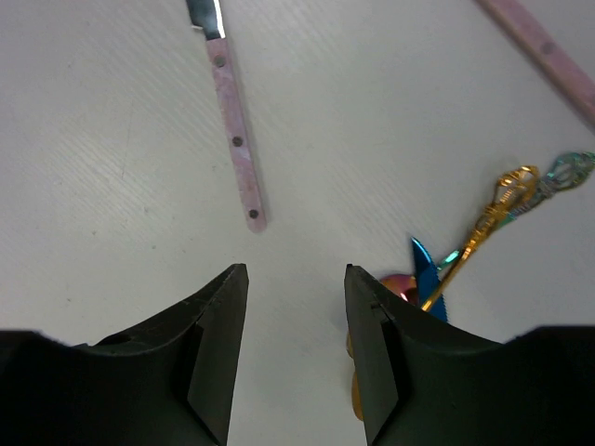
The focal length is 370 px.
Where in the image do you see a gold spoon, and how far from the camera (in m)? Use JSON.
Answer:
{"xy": [480, 233], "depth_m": 0.242}

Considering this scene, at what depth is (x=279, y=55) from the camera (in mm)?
211

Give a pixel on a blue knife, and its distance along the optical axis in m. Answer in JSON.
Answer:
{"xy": [426, 269], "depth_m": 0.249}

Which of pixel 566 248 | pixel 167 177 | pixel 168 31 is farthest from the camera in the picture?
pixel 566 248

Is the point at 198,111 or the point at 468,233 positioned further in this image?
the point at 468,233

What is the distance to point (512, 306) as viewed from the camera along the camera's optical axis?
26.5 cm

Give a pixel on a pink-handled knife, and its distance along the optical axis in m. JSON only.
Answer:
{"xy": [234, 125], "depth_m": 0.220}

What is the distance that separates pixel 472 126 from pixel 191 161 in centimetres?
17.6

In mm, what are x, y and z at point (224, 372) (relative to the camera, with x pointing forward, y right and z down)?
(107, -20, 44)

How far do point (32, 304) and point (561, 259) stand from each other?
371 mm

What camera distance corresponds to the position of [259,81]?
0.704 feet

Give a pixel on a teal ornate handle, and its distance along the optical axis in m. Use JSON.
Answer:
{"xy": [568, 171], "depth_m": 0.236}

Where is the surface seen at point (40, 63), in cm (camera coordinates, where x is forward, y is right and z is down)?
(20.7, -14.5, -9.0)

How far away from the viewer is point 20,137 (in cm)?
21.8

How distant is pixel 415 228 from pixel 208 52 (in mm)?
169

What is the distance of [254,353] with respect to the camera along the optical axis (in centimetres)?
26.8

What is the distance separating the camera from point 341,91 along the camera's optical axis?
0.22m

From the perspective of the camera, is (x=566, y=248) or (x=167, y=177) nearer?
(x=167, y=177)

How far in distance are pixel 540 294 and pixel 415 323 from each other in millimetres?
236

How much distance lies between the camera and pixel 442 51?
214 mm

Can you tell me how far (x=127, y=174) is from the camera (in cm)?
22.7
